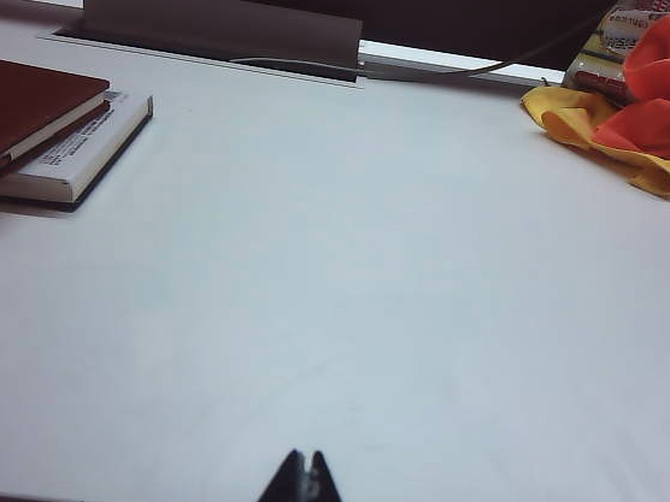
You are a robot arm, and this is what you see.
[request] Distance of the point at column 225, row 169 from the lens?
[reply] 453 millimetres
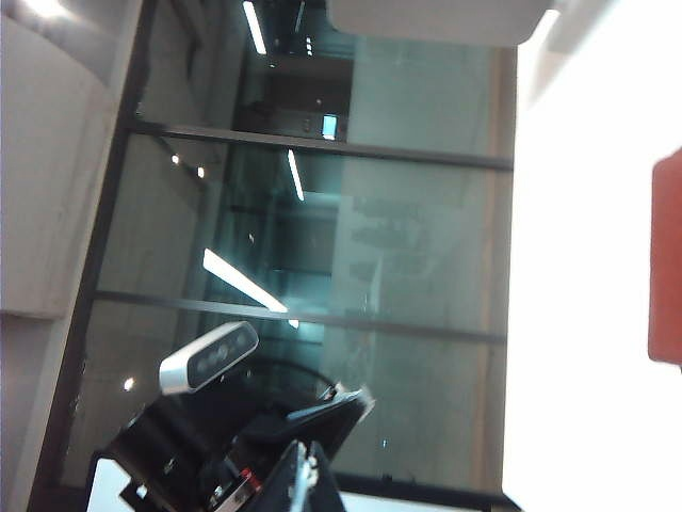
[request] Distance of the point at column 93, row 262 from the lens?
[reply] 2770 millimetres
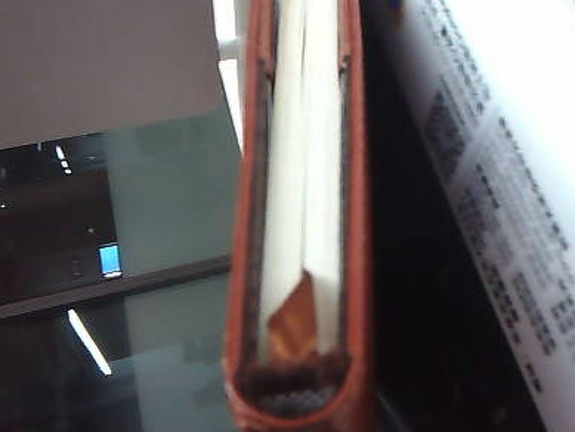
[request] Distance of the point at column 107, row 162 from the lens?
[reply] 3301 millimetres
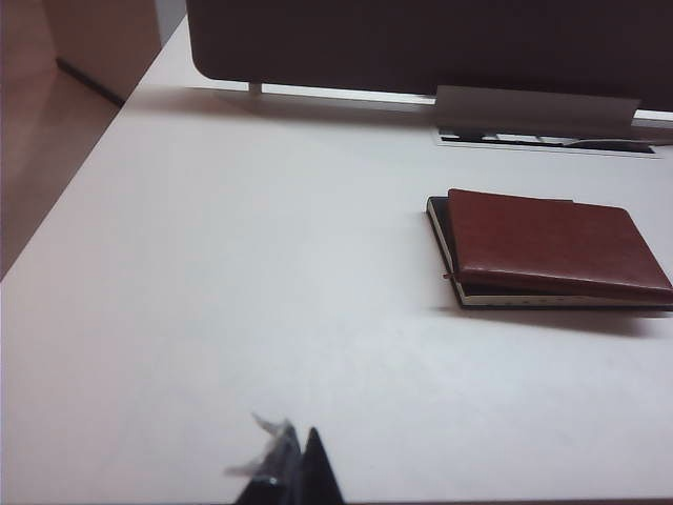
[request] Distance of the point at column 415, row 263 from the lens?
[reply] 547 millimetres
